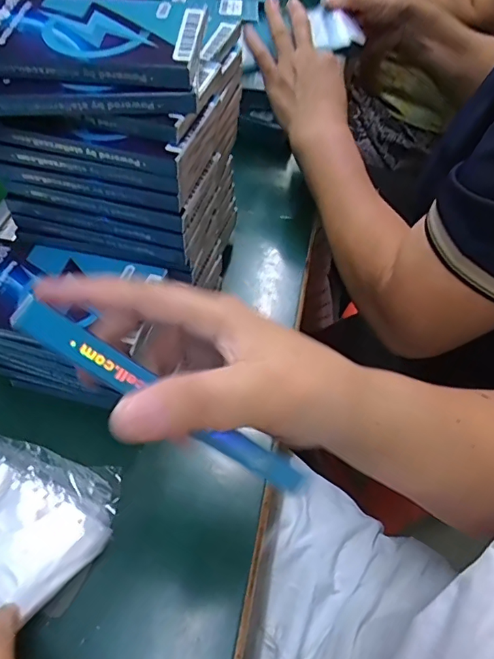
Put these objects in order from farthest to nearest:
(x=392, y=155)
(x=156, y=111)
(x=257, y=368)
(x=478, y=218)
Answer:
(x=392, y=155) > (x=478, y=218) > (x=156, y=111) > (x=257, y=368)

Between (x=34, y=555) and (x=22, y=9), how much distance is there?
33.7cm

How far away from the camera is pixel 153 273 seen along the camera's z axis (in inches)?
13.68

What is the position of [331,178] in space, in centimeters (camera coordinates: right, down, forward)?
(8.0, -14.3, 47.1)

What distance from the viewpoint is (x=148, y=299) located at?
8.29 inches

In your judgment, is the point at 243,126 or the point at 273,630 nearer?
the point at 273,630

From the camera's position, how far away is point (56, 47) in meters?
0.27

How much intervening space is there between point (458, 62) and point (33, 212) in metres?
0.55

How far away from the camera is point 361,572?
1.420 ft

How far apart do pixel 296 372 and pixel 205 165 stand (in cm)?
20.0

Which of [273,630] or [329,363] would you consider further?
[273,630]

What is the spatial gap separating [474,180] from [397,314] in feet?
0.39

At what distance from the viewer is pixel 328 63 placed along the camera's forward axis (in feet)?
1.61

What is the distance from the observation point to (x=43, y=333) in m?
0.16

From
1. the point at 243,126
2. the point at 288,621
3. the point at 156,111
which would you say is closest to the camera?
the point at 156,111

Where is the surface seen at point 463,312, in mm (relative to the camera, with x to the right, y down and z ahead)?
(171, -13, 384)

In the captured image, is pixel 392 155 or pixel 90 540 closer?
pixel 90 540

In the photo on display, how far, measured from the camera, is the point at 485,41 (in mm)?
608

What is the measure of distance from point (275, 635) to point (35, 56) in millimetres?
458

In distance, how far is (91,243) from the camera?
13.66 inches

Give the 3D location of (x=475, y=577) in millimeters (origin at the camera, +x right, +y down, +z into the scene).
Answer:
(116, 125, 238)

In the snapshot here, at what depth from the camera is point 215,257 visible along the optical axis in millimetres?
410

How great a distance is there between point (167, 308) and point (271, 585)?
0.33 metres
